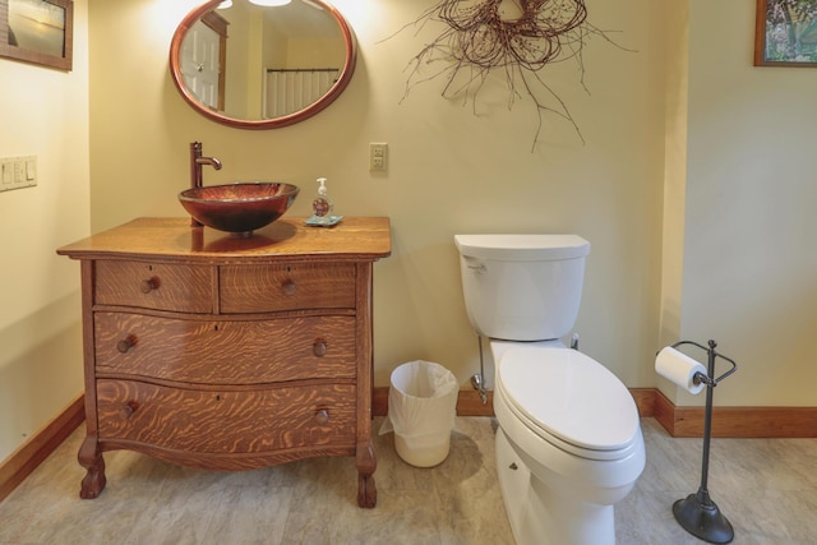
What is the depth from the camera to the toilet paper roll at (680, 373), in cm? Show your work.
Edge pixels: (656, 357), (705, 386)
Physical span parallel to the image plane ≈ 16.2 cm
Span in the image = √((705 − 656)² + (386 − 357)²) = 57 px
Focal length ≈ 590 px
Distance from the camera = focal length × physical span / span in the image = 590 × 16.2 / 57 = 167.7 cm
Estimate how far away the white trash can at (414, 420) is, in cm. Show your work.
Edge pixels: (419, 359), (418, 467)
Physical span parallel to the image plane ≈ 37.0 cm
Span in the image = √((419 − 418)² + (467 − 359)²) = 108 px
Distance from the camera = focal length × physical span / span in the image = 590 × 37.0 / 108 = 202.1 cm
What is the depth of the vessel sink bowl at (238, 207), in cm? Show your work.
Edge pixels: (178, 199), (299, 192)
Physical span parallel to the image plane ≈ 36.1 cm
Span in the image = √((299 − 178)² + (199 − 192)²) = 121 px
Distance from the camera = focal length × physical span / span in the image = 590 × 36.1 / 121 = 176.0 cm
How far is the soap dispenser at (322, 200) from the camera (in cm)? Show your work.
Edge pixels: (317, 178), (324, 218)
Physical span parallel to the image plane ≈ 14.3 cm
Span in the image = √((324 − 317)² + (218 − 178)²) = 41 px
Distance from the camera = focal length × physical span / span in the image = 590 × 14.3 / 41 = 205.8 cm
